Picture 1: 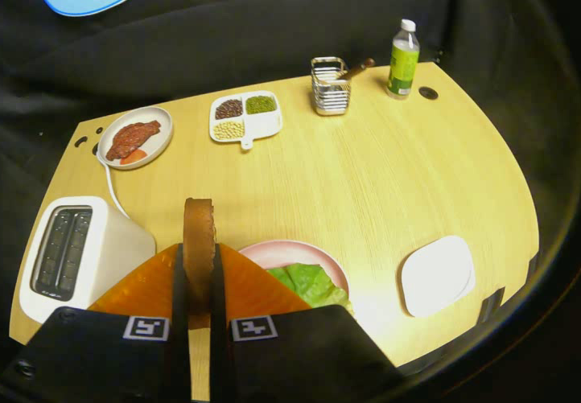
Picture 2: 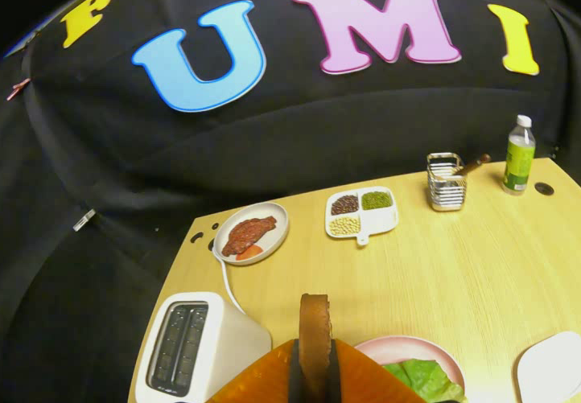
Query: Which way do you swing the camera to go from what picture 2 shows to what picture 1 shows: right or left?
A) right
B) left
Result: A) right
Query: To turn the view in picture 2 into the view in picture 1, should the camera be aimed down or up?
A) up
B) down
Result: B) down
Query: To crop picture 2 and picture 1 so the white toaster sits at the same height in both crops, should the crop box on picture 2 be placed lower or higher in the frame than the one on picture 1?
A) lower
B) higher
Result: A) lower
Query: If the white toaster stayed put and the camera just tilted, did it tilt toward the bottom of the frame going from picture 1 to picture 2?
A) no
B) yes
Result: A) no
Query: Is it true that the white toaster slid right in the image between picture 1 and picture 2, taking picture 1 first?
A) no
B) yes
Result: B) yes
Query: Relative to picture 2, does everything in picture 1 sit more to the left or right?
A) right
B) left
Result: B) left
